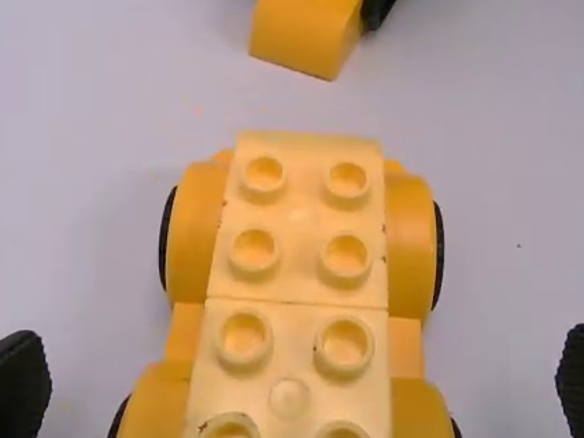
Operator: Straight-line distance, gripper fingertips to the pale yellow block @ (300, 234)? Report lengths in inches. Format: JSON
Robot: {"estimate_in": 0.9}
